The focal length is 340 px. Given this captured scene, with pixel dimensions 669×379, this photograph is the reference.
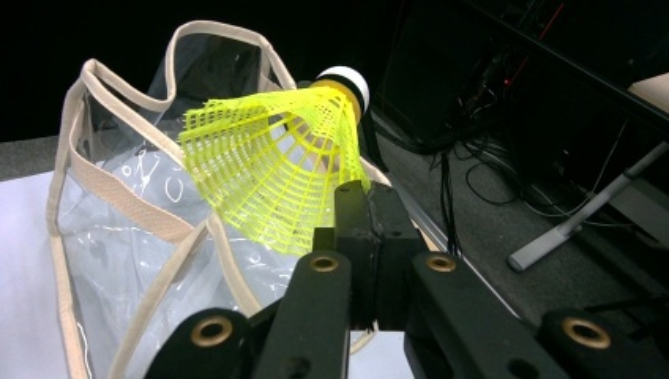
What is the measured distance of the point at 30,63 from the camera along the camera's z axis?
2.332 ft

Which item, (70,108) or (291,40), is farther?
(291,40)

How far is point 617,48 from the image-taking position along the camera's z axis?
1.110 meters

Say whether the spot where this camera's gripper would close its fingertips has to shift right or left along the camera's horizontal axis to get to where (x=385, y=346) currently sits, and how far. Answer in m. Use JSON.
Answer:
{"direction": "right", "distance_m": 0.045}

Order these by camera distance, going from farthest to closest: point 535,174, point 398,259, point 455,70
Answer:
point 535,174
point 455,70
point 398,259

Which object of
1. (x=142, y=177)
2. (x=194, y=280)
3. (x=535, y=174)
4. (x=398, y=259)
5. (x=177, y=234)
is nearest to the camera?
(x=398, y=259)

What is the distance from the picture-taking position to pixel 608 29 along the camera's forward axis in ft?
3.756

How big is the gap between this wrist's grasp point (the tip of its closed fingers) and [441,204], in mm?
1387

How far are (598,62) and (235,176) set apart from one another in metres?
1.454

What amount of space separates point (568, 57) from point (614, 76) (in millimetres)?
483

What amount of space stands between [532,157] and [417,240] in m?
1.767

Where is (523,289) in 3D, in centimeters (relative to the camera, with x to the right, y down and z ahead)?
(67.9, 36.1, 122.3)

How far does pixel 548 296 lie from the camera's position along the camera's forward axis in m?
1.228

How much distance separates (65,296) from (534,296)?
134.8 cm

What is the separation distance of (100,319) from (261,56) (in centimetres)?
28.0

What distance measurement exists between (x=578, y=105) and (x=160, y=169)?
1.543m

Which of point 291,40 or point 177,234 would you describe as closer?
point 177,234

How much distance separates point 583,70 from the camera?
0.779 m

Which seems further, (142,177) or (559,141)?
(559,141)

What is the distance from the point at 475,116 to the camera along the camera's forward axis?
1.719m

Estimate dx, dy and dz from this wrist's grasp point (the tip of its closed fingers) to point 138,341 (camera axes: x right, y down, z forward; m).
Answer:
(-0.137, 0.093, 0.110)

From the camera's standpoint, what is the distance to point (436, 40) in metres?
1.374

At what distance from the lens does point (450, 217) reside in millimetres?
1367

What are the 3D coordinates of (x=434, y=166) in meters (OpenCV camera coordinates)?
(0.465, -0.103, 1.581)

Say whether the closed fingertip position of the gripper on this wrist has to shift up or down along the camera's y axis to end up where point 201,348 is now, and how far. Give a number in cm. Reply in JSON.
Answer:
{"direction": "down", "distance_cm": 1.8}

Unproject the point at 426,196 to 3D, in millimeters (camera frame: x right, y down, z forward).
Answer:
(390, 32, 1442)

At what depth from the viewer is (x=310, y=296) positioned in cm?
6.2
